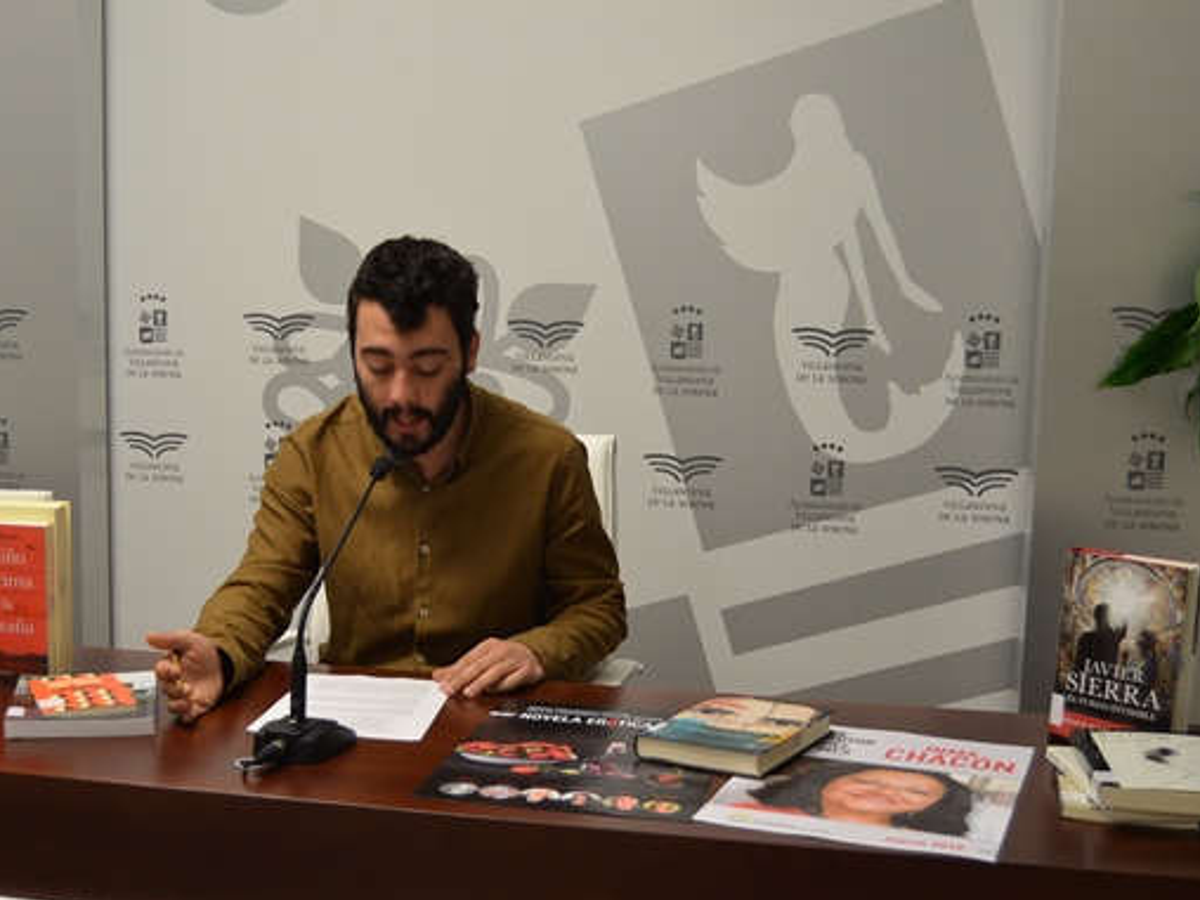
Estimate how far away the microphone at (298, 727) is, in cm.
194.0
